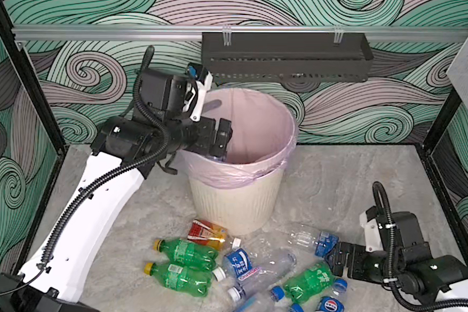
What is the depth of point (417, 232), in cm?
63.1
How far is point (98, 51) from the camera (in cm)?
102.8
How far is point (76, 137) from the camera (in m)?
1.255
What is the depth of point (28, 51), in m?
1.022
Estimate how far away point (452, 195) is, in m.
1.163
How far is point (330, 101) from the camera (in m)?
1.156
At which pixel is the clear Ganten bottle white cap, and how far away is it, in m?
(259, 265), 0.921 m
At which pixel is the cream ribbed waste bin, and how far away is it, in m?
(252, 210), 0.937 m
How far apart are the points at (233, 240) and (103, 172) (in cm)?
53.9
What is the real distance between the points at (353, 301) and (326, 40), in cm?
63.3
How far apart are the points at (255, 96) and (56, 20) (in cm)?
53.1
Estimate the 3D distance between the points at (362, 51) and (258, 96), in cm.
28.3
